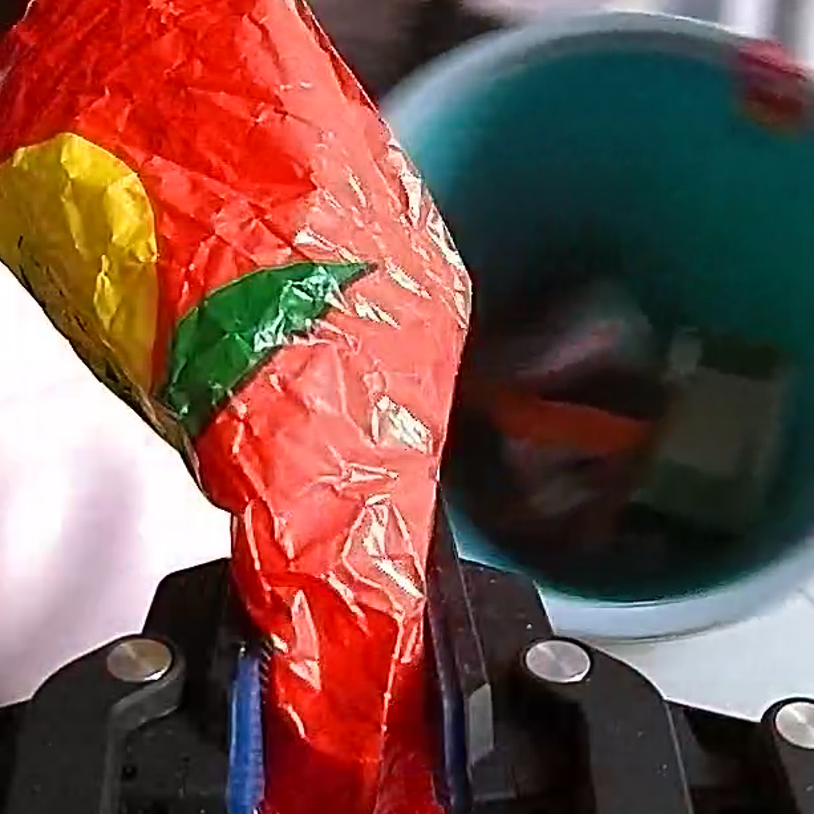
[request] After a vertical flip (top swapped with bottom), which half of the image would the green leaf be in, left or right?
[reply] left
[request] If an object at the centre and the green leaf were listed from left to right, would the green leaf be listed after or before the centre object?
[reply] before
